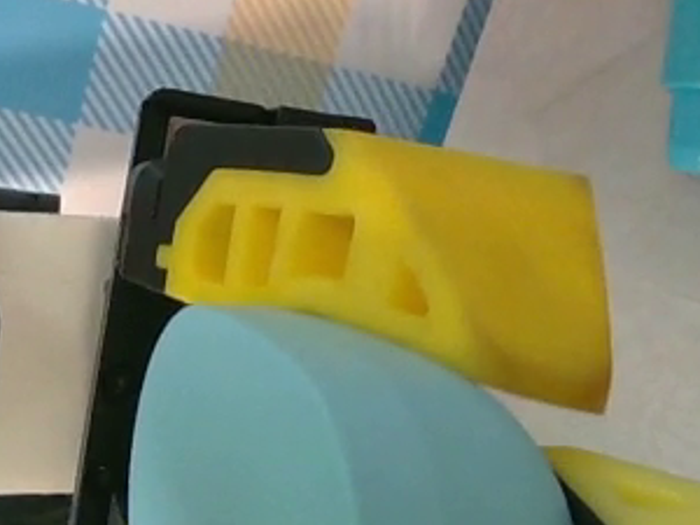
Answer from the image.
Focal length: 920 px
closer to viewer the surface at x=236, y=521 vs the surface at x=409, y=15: the surface at x=236, y=521
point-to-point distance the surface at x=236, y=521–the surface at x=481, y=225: 39 millimetres
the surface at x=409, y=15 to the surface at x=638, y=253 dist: 293 millimetres
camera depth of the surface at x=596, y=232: 106 millimetres
